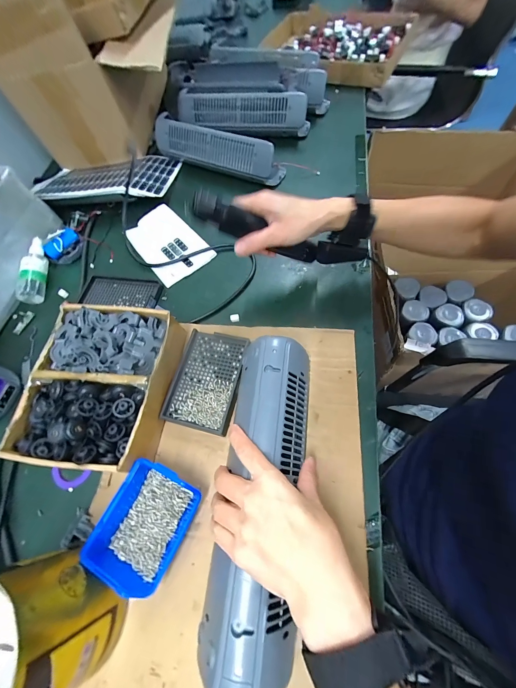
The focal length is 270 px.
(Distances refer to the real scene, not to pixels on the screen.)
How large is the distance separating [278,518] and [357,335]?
266 millimetres

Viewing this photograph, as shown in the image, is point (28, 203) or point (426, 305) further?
point (426, 305)

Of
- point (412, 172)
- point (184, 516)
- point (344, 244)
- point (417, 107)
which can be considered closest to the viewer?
point (184, 516)

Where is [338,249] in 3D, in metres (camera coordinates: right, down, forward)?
(0.111, -0.132, 0.375)

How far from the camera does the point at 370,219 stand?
0.33 metres

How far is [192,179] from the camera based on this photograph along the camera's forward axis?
0.61m

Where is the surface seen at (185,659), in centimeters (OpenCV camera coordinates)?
(-7.2, 31.1, 26.6)

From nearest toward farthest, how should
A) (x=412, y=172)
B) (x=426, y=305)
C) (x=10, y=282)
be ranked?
(x=10, y=282)
(x=426, y=305)
(x=412, y=172)

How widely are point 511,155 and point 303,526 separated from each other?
51.65 inches

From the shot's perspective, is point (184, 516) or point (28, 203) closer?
point (184, 516)

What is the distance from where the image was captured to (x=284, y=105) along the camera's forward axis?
22.59 inches

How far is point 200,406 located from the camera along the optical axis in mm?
360

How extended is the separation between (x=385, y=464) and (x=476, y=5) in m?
1.49

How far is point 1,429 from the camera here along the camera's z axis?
41.5 cm

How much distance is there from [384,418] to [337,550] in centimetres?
32.7

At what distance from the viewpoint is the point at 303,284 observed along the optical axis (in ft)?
1.46

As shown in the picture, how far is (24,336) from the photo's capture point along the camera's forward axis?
474 millimetres

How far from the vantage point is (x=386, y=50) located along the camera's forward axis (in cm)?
72.0

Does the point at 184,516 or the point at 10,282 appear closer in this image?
the point at 184,516

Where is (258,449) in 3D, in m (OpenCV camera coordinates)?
(0.000, 0.101, 0.259)

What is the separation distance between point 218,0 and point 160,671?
160.3cm

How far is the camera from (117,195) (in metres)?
0.53

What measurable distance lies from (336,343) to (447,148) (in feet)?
3.20
